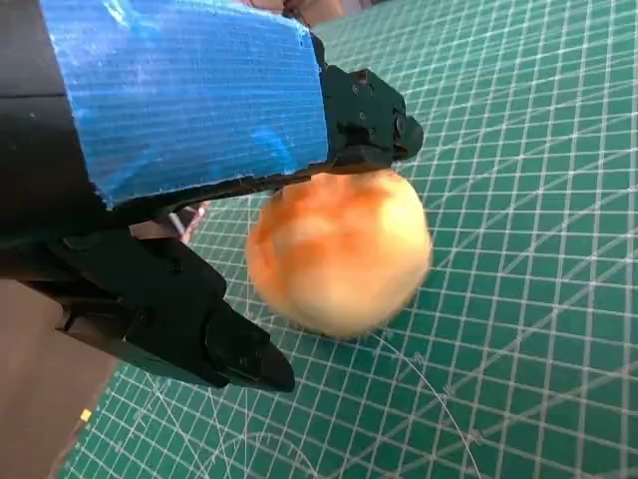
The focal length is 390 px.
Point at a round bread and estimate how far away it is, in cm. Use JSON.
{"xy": [340, 253], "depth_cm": 13.5}
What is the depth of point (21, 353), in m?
0.27
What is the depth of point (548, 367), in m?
0.12
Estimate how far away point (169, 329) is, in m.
0.08
